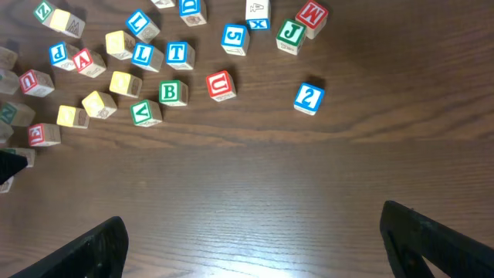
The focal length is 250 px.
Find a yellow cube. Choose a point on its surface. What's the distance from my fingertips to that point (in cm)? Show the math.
Where the fingertips would meet: pixel (243, 229), depth: about 9.5 cm
Yellow cube: pixel (98, 103), depth: about 36.8 cm
Forward = object depth - fingertip depth = 36.8 - 9.5 = 27.3 cm
Right of the fingertips: about -21.6 cm
Down from the fingertips: about -8.5 cm
Distance = sqrt(forward^2 + right^2 + down^2) = sqrt(27.3^2 + (-21.6)^2 + (-8.5)^2) = 35.8 cm
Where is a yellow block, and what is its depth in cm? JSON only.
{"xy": [65, 118], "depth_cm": 37.8}
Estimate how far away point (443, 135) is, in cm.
30.4
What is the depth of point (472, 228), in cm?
29.2
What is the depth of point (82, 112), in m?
0.39
